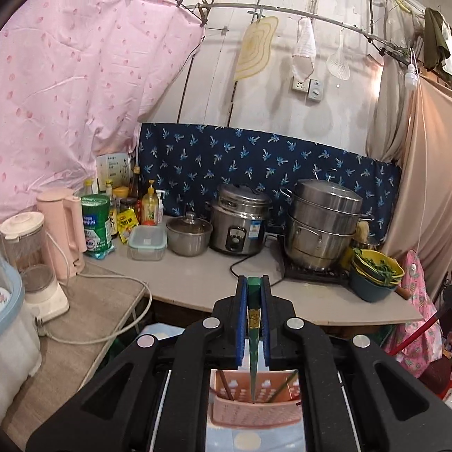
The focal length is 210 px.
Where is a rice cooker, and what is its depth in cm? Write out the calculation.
Position in the image: (240, 209)
Edge pixels: (211, 215), (266, 224)
Size in pixels = sqrt((266 - 211)^2 + (224 - 215)^2) = 56 px
Physical size ≈ 22.1 cm
Depth = focal length * physical size / size in pixels = 210 * 22.1 / 56 = 82.9 cm
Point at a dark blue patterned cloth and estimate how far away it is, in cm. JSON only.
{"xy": [187, 159], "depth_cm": 101.5}
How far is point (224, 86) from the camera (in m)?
0.974
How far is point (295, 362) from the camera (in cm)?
6.2
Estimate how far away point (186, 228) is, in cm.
77.9
